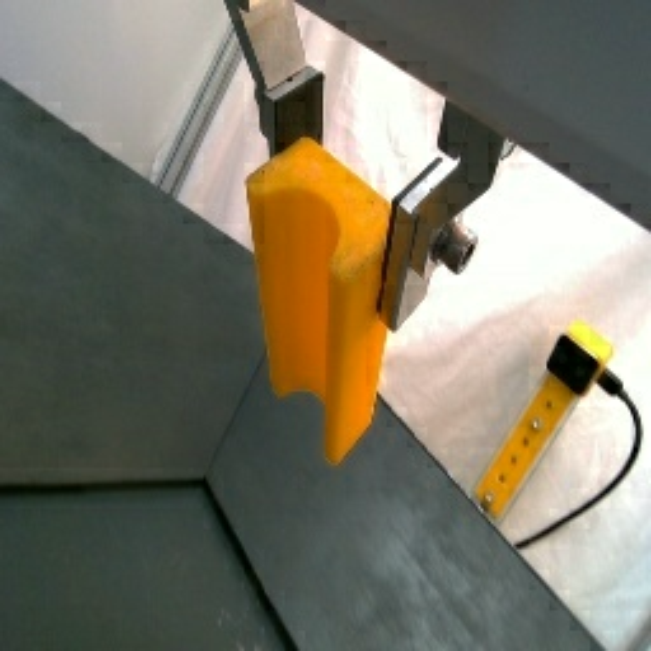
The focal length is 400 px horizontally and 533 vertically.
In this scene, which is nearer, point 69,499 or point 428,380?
point 69,499

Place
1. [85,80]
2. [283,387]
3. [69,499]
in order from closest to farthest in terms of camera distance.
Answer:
[283,387], [69,499], [85,80]

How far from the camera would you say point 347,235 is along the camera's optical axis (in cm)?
11.8

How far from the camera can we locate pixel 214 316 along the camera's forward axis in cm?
42.9

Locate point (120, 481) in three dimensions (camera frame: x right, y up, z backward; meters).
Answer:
(-0.162, -0.095, -0.324)

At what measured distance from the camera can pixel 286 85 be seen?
0.13 meters

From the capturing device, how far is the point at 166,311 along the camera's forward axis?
0.38m

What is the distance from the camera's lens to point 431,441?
512 millimetres

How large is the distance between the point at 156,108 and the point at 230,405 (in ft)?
2.09

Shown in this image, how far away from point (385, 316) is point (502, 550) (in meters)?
0.33

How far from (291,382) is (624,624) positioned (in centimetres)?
43.8

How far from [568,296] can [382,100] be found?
361mm

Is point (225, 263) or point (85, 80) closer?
point (225, 263)

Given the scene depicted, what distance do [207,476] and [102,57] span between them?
0.68m

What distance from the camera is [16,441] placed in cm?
26.3

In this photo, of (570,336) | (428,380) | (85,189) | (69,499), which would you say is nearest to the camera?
(69,499)

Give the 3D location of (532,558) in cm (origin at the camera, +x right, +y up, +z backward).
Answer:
(24.5, -19.7, -45.1)

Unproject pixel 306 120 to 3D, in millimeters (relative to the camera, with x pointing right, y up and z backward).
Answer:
(-4, 54, -137)

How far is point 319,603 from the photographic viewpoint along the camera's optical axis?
339 millimetres

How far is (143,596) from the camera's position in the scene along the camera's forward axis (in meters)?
0.28

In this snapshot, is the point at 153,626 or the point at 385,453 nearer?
the point at 153,626

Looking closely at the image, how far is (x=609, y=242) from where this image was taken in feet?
1.48

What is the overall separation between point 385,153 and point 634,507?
0.47 m
